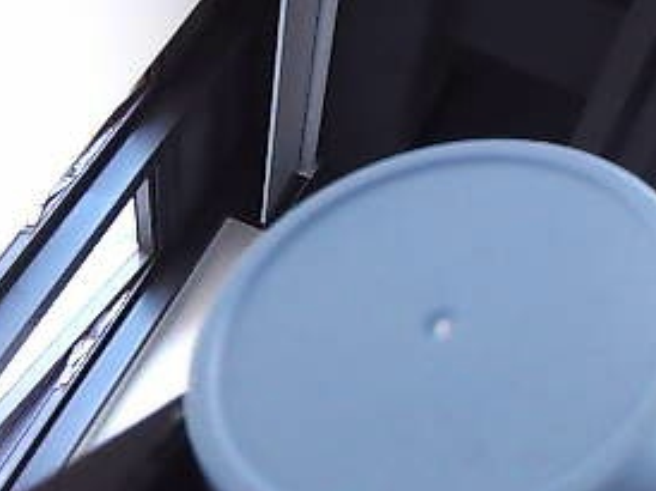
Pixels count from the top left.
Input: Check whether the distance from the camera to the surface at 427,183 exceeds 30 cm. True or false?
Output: False.
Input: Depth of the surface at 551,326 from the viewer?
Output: 11.0 cm.
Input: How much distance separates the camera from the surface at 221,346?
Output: 12.1 cm.
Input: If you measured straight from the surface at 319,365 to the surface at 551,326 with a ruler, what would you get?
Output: 2.5 cm.
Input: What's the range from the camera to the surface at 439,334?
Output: 11.4 cm.
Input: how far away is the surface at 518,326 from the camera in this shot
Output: 11.1 cm.
